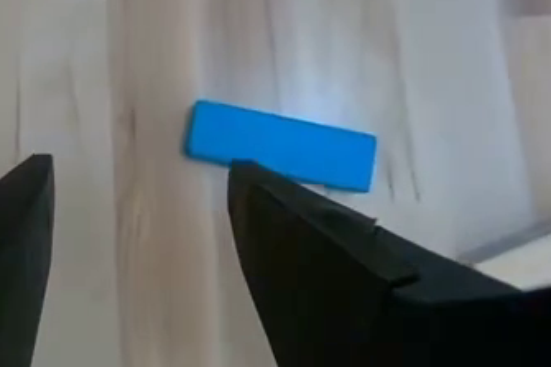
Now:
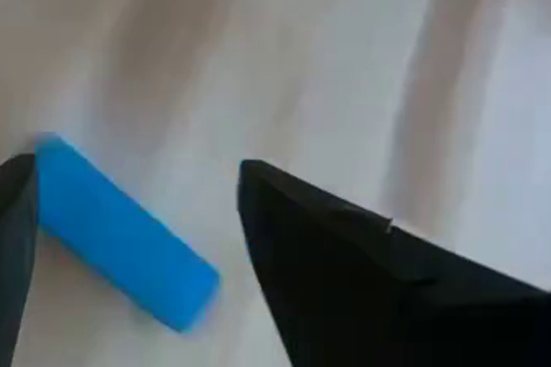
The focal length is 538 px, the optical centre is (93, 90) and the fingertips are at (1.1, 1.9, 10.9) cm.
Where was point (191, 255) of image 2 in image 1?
[344, 135]
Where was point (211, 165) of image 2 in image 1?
[332, 65]
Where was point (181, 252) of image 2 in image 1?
[335, 136]
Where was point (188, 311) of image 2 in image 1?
[364, 175]
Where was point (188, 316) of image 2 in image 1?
[366, 178]
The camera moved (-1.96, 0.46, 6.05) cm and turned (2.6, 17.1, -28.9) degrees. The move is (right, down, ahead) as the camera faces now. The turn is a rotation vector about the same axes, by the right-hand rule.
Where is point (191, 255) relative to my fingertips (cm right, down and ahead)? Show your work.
In image 1: (344, 135)
Lens distortion: small
Without the rotation = (344, 135) rotated by (-2.6, -17.1, 28.9) degrees = (121, 224)
Parallax in x = 121 − 191 = -70 px
Pixels from centre = 121 − 93 = 28 px
Depth = (focal length × move right − pixels from centre × move ahead) / parallax = (538 × (-1.96) − 28 × 6.05) / (-70) = (-1054.48 − 169.4) / (-70) = -1223.88 / (-70) = 17.5 cm
Right of the camera = (x − centre x) × depth / focal length = (191 − 93) × 17.5 / 538 = 3.2 cm
Down from the camera = (y − centre y) × depth / focal length = (255 − 90) × 17.5 / 538 = 5.4 cm
From the fingertips = (right, down, depth) − fingertips = (3.2, 5.4, 17.5) − (1.1, 1.9, 10.9) = (2.1, 3.5, 6.6) cm
If I closed now, would that point be between the fingertips? no
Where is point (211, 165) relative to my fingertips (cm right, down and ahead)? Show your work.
In image 1: (332, 65)
Lens distortion: small
Without the rotation = (332, 65) rotated by (-2.6, -17.1, 28.9) degrees = (142, 161)
Parallax in x = 142 − 211 = -69 px
Pixels from centre = 142 − 93 = 49 px
Depth = (focal length × move right − pixels from centre × move ahead) / parallax = (538 × (-1.96) − 49 × 6.05) / (-69) = (-1054.48 − 296.45) / (-69) = -1350.93 / (-69) = 19.6 cm
Right of the camera = (x − centre x) × depth / focal length = (211 − 93) × 19.6 / 538 = 4.3 cm
Down from the camera = (y − centre y) × depth / focal length = (165 − 90) × 19.6 / 538 = 2.7 cm
From the fingertips = (right, down, depth) − fingertips = (4.3, 2.7, 19.6) − (1.1, 1.9, 10.9) = (3.2, 0.8, 8.7) cm
If I closed now, would that point be between the fingertips? no
